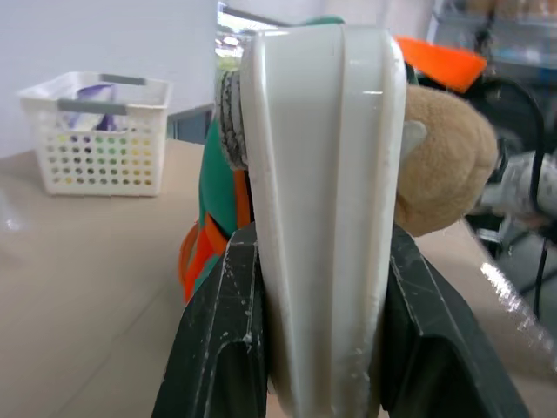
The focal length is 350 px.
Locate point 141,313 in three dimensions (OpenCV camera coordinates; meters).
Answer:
(-0.125, 0.095, 0.311)

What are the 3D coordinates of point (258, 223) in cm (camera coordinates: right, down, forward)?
(-0.4, 0.2, 6.2)

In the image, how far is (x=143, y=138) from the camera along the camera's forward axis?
46.2cm

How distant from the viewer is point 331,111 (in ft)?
0.189

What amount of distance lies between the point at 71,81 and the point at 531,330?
0.743 m

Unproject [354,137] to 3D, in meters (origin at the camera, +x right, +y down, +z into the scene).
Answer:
(0.013, -0.012, 0.058)

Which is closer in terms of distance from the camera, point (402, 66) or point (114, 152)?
point (402, 66)

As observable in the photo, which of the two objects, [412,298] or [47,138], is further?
[47,138]

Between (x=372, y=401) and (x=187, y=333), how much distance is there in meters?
0.037

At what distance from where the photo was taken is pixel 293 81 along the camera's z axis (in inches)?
2.29

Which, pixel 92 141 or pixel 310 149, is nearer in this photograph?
pixel 310 149

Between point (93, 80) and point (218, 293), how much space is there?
70.2 centimetres

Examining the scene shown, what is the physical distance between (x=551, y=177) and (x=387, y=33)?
12.08 inches

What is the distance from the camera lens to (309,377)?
6.3 centimetres

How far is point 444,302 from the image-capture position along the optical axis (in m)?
0.057

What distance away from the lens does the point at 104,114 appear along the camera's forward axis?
1.412 feet

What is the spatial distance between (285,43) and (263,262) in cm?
3.9

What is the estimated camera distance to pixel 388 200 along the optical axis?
2.32 inches

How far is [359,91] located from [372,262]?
0.029m

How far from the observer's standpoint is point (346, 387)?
0.063 m

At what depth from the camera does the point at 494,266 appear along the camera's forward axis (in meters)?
0.449
